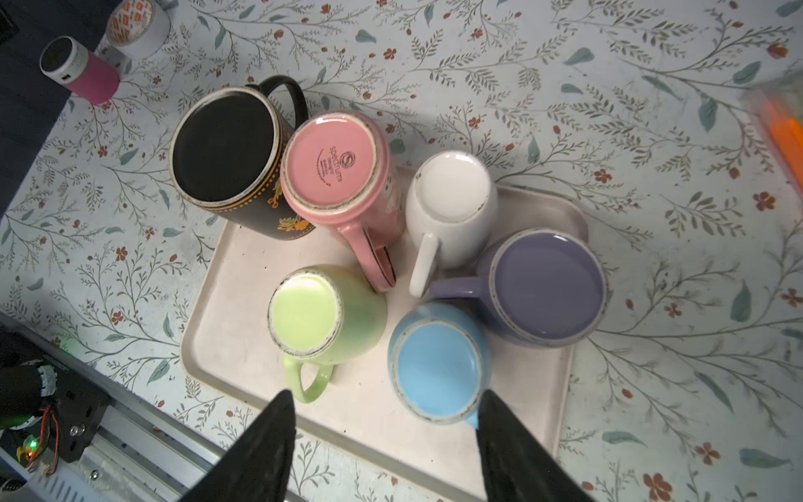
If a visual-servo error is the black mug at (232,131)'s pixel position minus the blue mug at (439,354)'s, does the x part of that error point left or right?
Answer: left
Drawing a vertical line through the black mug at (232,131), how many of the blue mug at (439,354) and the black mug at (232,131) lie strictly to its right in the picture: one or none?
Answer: one
